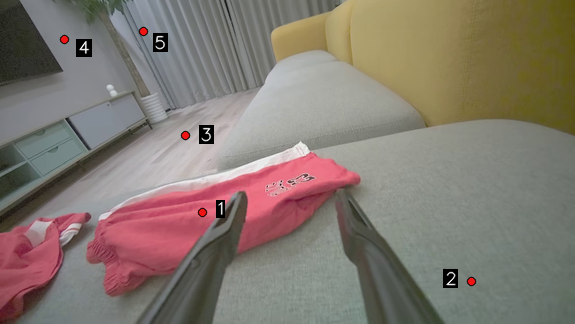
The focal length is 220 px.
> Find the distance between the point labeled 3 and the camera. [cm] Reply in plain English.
I'd say 212 centimetres.
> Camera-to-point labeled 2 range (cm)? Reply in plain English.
Depth: 16 centimetres.
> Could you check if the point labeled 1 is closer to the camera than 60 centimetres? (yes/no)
yes
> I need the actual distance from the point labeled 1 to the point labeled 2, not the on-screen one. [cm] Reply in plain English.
My estimate is 24 centimetres.
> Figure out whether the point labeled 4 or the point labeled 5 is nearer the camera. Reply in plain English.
That would be the point labeled 4.
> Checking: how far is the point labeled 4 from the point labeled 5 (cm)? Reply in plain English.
Close to 116 centimetres.
